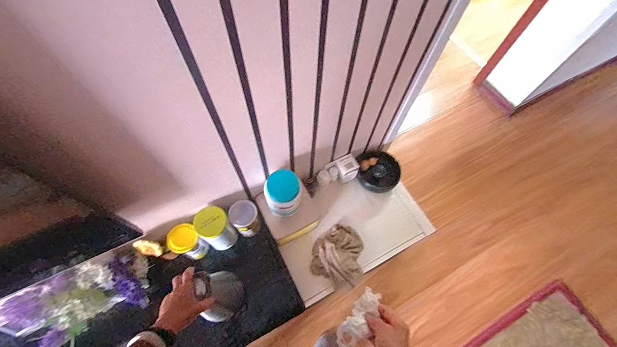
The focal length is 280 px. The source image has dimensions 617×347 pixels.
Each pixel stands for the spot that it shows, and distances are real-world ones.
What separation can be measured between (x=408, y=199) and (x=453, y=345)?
0.716 m

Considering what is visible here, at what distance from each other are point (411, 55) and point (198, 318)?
95.6 cm

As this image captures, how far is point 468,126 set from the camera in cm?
180.7

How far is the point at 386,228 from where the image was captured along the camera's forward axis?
3.548 feet

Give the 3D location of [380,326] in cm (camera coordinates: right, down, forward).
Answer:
(13.7, 28.9, 52.5)

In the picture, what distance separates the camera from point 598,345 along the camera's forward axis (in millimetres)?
1264

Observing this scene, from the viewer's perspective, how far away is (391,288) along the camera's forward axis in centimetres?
136.7

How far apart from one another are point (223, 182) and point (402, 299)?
1.051 meters

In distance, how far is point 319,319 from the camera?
126.5 centimetres

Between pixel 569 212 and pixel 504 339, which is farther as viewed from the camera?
pixel 569 212

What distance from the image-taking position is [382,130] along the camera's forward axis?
3.414 ft

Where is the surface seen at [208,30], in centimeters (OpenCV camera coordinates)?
(-17.7, -25.2, 49.0)

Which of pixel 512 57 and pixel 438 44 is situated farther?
pixel 512 57

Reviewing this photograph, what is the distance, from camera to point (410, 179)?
1604 millimetres

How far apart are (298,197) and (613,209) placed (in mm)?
1865

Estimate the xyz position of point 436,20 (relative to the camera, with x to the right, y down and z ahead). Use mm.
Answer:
(306, -363, 661)

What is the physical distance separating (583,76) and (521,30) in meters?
0.898

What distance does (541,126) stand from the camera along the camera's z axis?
1815 millimetres

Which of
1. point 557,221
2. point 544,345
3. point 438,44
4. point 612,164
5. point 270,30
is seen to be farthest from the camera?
point 612,164

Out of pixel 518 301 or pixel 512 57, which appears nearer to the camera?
pixel 518 301

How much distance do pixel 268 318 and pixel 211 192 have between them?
0.447m

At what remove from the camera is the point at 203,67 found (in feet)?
1.800

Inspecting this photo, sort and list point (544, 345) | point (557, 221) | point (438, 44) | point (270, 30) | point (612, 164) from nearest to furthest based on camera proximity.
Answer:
1. point (270, 30)
2. point (438, 44)
3. point (544, 345)
4. point (557, 221)
5. point (612, 164)
